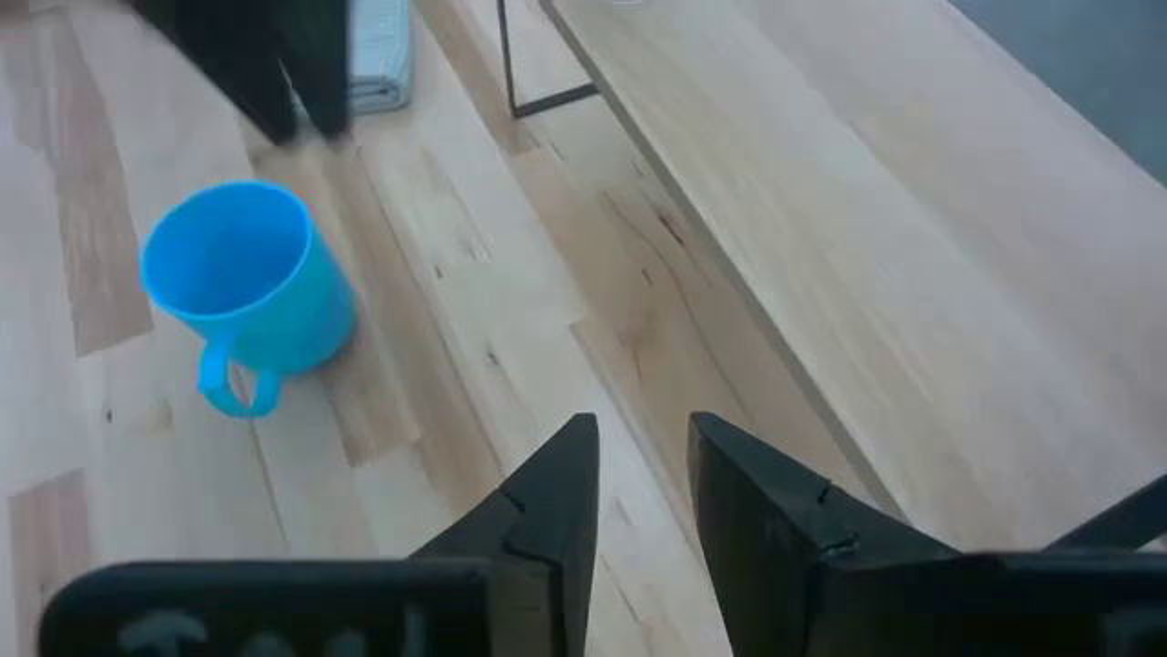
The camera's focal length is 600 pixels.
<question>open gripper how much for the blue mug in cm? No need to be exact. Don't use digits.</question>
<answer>eight centimetres</answer>
